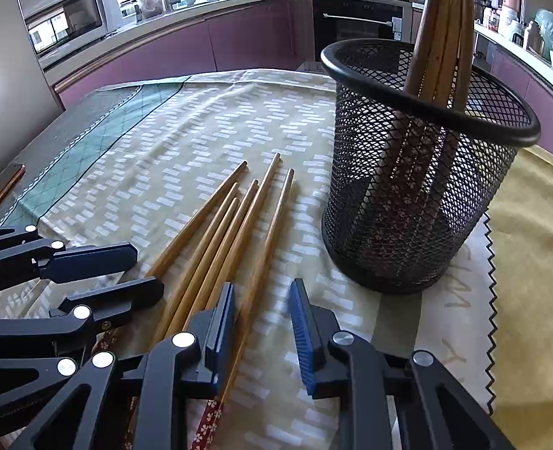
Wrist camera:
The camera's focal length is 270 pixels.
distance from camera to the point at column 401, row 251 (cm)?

10.1 centimetres.

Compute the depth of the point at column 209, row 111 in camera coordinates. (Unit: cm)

25.0 centimetres.

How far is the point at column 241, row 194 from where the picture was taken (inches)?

6.8 inches.

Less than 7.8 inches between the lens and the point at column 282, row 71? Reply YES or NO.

NO.

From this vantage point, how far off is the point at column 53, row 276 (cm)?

10.3 centimetres.

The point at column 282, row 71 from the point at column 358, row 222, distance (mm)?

254 millimetres.

